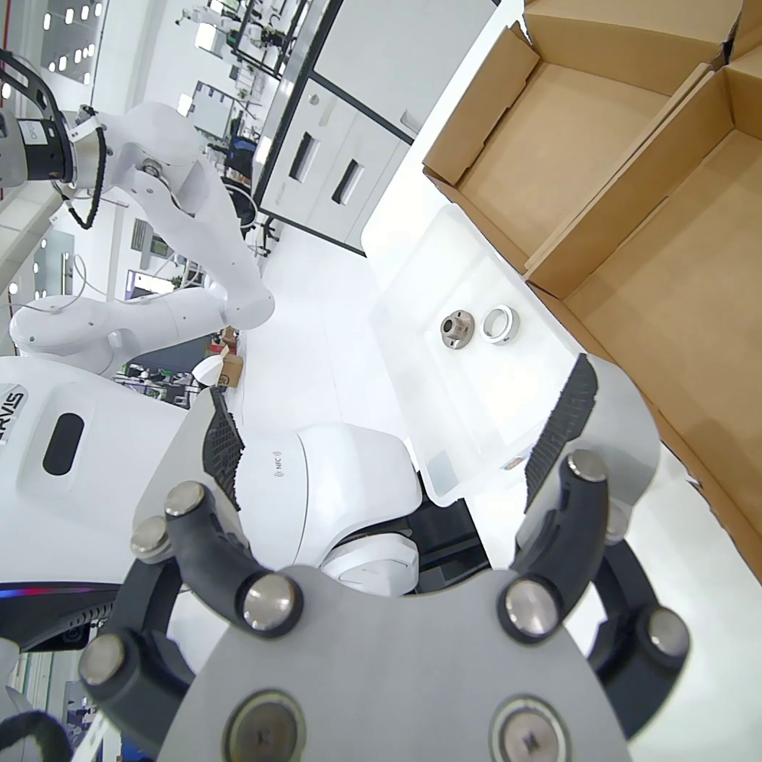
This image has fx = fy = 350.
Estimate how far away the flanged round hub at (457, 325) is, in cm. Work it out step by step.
Actual size ≈ 5.4 cm
Edges: (457, 310), (457, 349)
Size in pixels = 349 - 310 = 39 px
Distance from the camera = focal length × actual size / size in pixels = 350 × 5.4 / 39 = 48.5 cm
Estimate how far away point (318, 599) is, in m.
0.057
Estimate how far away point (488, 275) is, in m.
0.469
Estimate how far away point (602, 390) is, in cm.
8.5
